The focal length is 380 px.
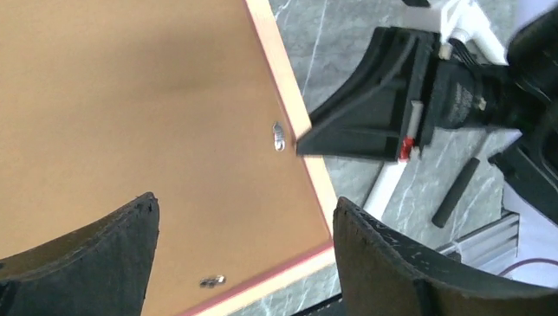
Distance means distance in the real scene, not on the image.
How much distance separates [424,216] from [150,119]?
45.8 cm

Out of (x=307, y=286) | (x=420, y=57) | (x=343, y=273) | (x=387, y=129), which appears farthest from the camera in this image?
(x=307, y=286)

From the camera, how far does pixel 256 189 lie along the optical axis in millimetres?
310

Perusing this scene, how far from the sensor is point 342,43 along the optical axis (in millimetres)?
444

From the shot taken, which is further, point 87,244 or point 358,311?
point 358,311

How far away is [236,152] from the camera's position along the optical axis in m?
0.298

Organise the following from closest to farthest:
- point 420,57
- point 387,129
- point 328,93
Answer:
point 420,57 < point 387,129 < point 328,93

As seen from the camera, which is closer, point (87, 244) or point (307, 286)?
point (87, 244)

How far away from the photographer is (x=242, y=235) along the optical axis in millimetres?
320

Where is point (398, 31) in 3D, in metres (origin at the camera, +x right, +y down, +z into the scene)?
(0.087, -0.093, 0.278)

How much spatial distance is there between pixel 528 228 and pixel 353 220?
77.6cm

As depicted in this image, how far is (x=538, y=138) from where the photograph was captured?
0.290 meters

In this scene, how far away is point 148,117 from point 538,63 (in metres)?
0.283

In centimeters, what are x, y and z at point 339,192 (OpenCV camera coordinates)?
(7.6, 4.4, 48.1)

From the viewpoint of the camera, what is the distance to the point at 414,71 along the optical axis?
10.76 inches

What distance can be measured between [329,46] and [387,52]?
0.531ft

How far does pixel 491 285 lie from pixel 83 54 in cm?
27.5

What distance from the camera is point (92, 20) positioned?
10.08 inches

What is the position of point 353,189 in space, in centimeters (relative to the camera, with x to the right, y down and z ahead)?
(9.7, 4.1, 49.3)

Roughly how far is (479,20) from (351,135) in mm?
355

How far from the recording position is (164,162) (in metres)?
0.286

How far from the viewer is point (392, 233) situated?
0.343 ft

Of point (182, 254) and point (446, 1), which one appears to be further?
point (182, 254)
